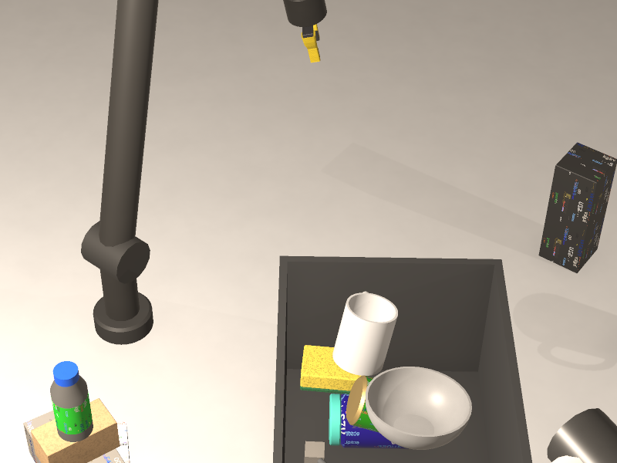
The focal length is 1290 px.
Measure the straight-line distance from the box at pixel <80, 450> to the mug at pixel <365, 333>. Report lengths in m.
0.39 m.
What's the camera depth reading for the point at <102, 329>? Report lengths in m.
1.90 m.
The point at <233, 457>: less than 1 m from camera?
Nope.
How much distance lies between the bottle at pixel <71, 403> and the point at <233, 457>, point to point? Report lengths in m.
0.30 m.
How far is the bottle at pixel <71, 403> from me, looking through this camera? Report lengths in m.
1.56 m.
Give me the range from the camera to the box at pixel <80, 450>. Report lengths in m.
1.62 m.
